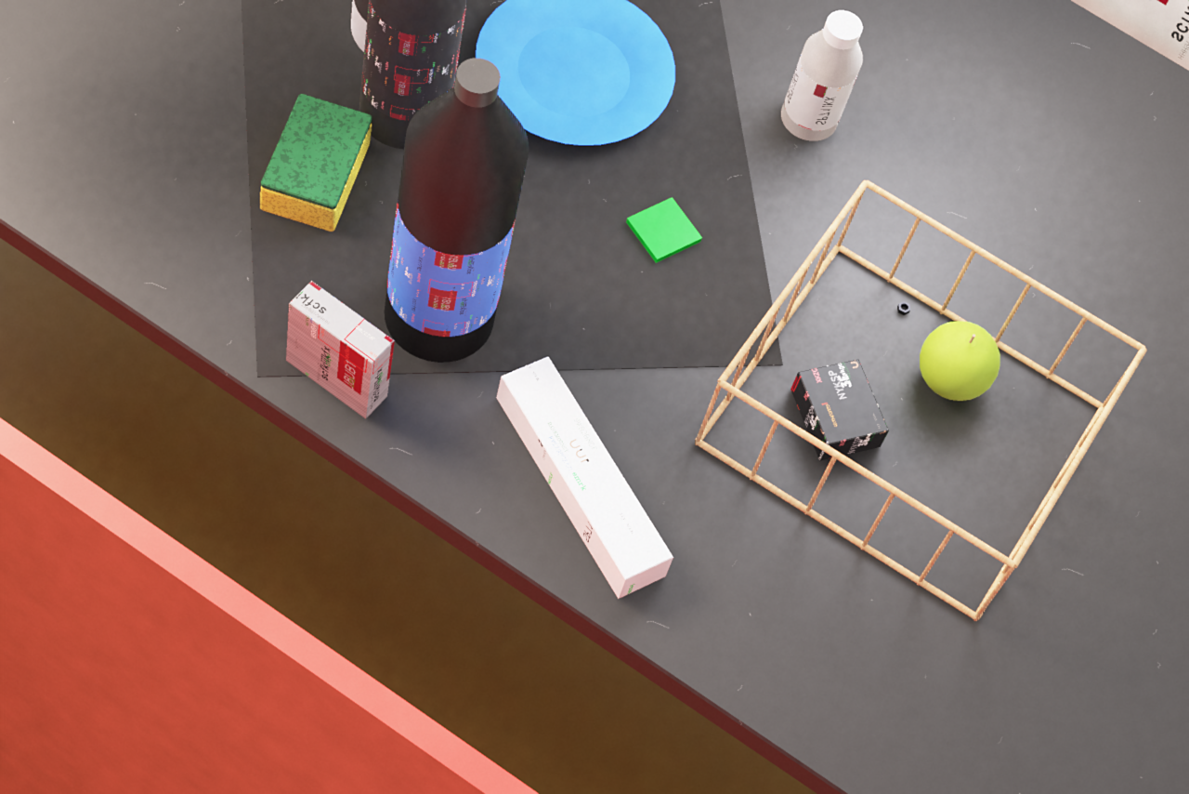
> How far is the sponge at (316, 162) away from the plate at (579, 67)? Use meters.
Approximately 0.26 m
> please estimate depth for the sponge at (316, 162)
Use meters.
Approximately 1.79 m
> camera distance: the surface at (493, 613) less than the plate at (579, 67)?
No
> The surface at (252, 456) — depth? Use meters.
Approximately 2.55 m
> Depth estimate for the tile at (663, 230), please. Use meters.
Approximately 1.85 m
